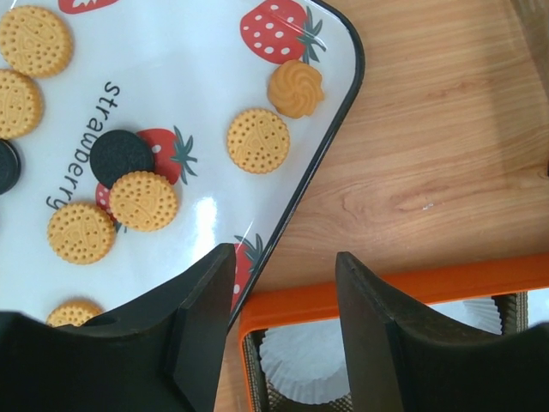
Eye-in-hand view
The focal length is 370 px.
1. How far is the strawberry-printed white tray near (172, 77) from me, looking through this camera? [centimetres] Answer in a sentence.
The strawberry-printed white tray near (172, 77) sits 28.0 cm from the camera.
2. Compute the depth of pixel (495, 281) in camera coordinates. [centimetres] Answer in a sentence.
From where the picture was taken, pixel (495, 281) is about 27.0 cm away.
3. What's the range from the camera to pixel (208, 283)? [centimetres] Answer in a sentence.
As far as I can tell, pixel (208, 283) is 10.1 cm from the camera.
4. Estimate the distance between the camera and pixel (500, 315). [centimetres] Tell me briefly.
The camera sees pixel (500, 315) at a depth of 28.3 cm.
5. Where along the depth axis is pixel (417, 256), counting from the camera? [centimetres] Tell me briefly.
The distance between the lens and pixel (417, 256) is 30.8 cm.
